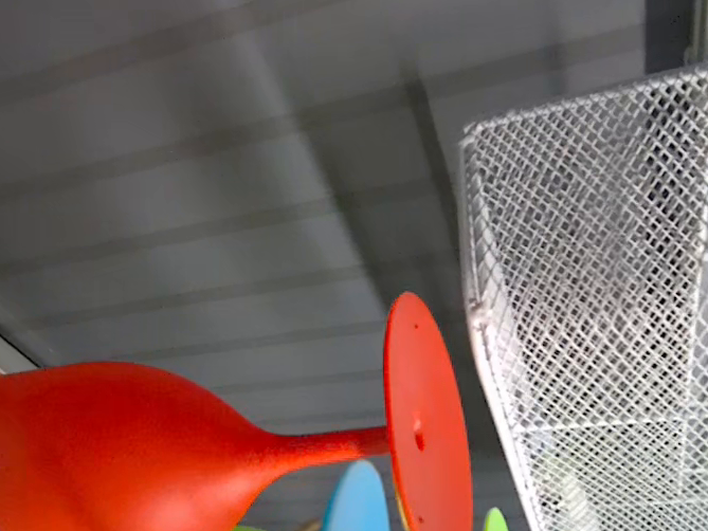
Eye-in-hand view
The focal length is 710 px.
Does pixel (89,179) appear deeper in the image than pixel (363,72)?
yes
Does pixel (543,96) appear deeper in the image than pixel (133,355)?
no
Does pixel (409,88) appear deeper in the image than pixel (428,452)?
yes
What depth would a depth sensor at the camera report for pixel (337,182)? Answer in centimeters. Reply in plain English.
About 37.8cm.
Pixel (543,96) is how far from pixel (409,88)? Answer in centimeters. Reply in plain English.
I'd say 6.0cm.
